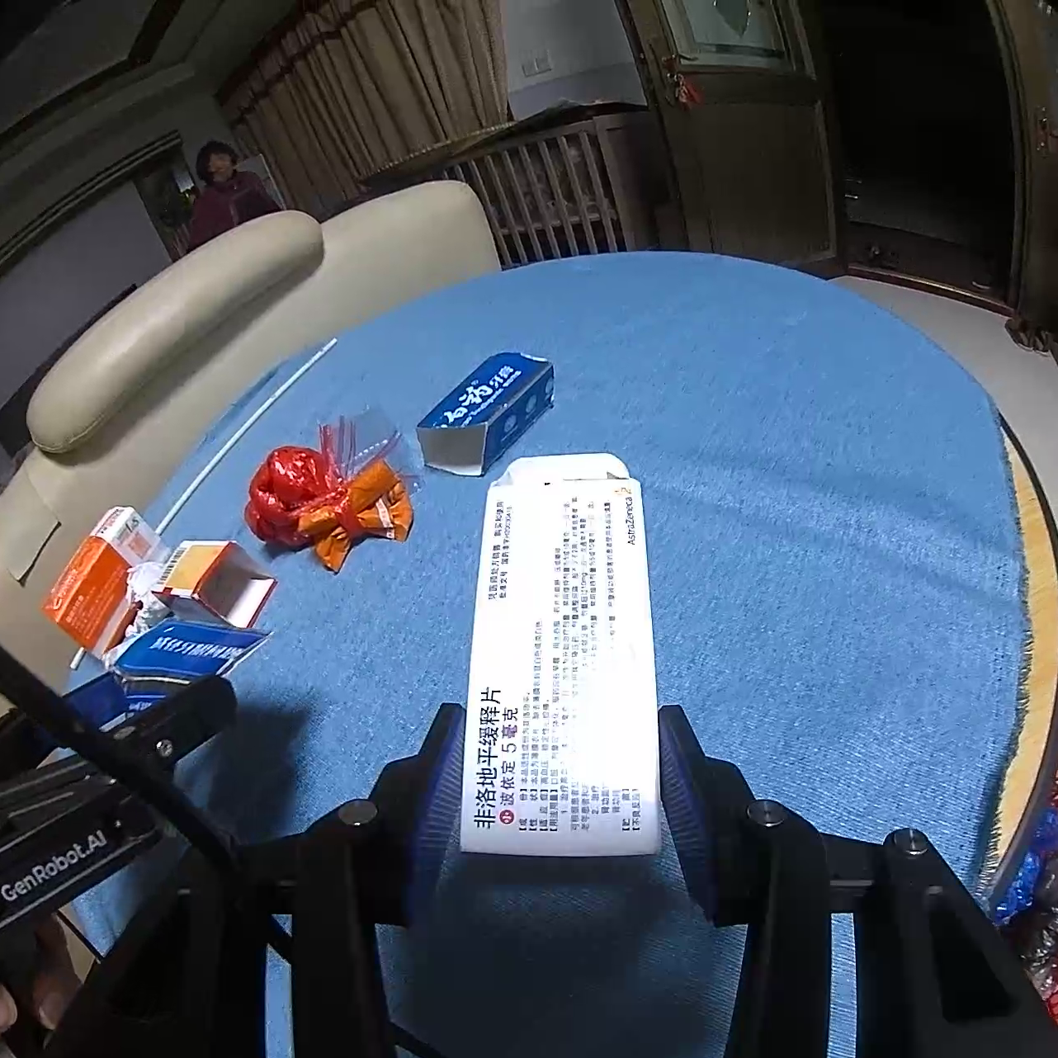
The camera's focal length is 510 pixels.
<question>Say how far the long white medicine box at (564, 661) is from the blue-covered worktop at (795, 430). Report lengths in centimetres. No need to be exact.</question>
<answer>23</answer>
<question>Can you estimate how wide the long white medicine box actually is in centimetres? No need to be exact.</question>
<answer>5</answer>
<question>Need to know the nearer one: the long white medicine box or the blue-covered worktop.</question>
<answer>long white medicine box</answer>
